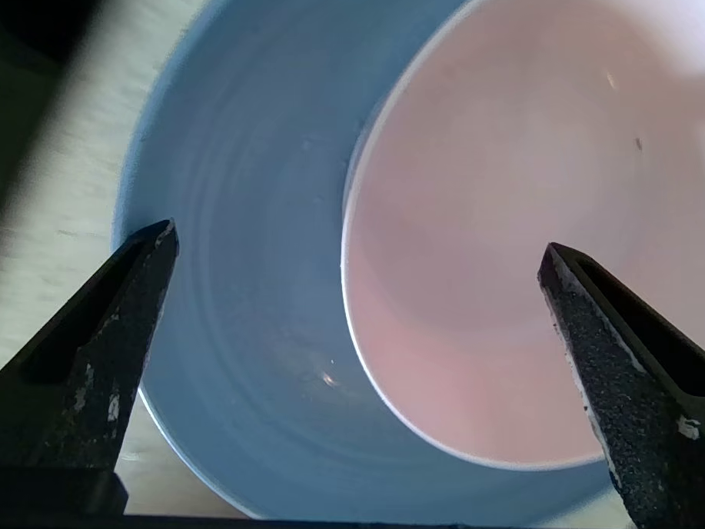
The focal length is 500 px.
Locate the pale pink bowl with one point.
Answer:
(512, 252)

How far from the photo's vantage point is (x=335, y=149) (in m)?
0.145

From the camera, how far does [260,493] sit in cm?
16.2

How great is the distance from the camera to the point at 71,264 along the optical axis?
0.144 m

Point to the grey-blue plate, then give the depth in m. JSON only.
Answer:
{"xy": [251, 214], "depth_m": 0.140}

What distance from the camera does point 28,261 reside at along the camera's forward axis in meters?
0.138

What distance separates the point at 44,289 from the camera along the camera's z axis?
142 millimetres

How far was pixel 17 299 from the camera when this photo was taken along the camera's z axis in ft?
0.463
